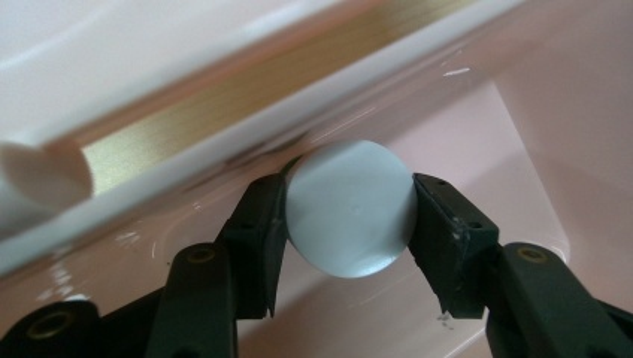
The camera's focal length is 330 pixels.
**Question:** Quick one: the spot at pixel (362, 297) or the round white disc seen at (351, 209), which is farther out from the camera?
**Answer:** spot at pixel (362, 297)

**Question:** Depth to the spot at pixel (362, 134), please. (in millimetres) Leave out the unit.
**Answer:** 170

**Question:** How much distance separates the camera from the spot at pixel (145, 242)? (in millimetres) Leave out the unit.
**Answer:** 155

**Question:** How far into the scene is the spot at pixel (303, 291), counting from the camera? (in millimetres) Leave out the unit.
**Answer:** 166

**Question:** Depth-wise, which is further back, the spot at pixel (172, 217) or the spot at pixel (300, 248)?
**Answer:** spot at pixel (172, 217)

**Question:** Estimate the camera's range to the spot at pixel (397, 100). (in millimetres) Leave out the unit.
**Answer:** 173

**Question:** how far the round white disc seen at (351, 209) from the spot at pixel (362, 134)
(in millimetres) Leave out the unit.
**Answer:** 84

